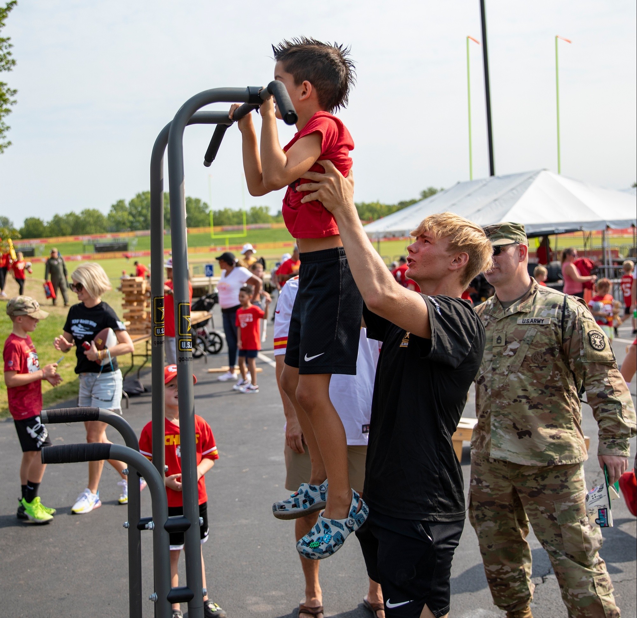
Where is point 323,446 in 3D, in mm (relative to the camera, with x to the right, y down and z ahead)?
(16, 480, 2137)

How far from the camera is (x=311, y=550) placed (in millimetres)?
2029

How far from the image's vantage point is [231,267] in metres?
10.6

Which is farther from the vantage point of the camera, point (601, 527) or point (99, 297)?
point (99, 297)

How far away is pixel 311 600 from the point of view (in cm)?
349

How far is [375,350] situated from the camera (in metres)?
3.53

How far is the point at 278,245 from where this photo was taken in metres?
65.1

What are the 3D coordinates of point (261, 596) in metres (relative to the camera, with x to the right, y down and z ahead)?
(-0.35, 1.78, 3.78)

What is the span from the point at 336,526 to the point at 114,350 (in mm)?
3612

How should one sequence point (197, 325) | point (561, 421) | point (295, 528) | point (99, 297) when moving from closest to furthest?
point (561, 421)
point (295, 528)
point (99, 297)
point (197, 325)

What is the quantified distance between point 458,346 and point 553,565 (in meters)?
1.55

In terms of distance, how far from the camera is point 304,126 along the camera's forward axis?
216cm

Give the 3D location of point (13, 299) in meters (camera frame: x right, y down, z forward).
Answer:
(-2.55, -0.08, 5.10)

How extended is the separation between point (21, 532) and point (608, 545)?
441cm

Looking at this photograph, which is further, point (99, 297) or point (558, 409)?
point (99, 297)

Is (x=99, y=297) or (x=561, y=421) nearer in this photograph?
(x=561, y=421)

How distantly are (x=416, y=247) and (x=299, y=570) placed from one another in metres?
2.76

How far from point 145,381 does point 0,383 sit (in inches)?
91.2

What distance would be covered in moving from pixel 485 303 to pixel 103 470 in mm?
4592

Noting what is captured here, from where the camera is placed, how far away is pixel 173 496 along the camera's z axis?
3486 mm

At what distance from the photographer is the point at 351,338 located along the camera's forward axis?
2.12 metres

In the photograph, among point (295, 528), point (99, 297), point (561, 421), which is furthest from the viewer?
point (99, 297)

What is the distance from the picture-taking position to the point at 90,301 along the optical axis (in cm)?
536
